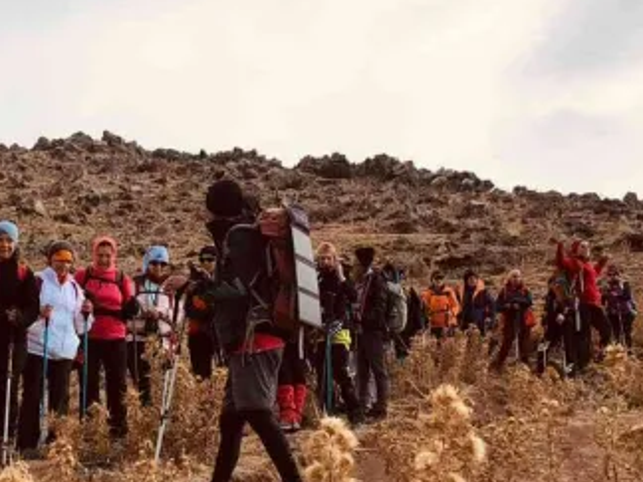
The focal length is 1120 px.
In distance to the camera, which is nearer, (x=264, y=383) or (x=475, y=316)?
(x=264, y=383)

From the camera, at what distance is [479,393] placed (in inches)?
447

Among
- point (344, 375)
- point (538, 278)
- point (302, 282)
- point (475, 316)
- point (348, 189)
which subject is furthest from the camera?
point (348, 189)

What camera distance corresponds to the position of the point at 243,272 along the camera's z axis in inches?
226

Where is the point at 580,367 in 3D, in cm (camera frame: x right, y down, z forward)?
(309, 153, 1370)

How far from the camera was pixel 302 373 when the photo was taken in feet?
25.0

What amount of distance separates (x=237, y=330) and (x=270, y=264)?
38cm

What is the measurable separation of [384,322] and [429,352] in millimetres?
2302

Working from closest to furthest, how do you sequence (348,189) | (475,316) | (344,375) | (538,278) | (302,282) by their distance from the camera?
(302,282) → (344,375) → (475,316) → (538,278) → (348,189)

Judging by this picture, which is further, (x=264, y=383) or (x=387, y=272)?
(x=387, y=272)

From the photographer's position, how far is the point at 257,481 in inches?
265

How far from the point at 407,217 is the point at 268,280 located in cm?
2707

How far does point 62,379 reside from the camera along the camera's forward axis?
819cm

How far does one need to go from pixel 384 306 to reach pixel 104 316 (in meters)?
3.26

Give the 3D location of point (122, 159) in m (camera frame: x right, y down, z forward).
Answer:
(-7.14, -2.91, 40.01)

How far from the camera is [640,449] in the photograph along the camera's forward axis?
448 cm

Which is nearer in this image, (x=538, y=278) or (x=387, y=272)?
(x=387, y=272)

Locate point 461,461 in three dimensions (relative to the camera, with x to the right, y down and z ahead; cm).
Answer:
(27, 42, 216)

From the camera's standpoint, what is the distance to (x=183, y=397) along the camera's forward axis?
25.9 ft

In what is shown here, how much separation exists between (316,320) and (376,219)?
27913 millimetres

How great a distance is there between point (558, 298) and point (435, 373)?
2.11m

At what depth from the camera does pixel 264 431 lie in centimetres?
567

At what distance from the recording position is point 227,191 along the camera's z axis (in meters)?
5.93
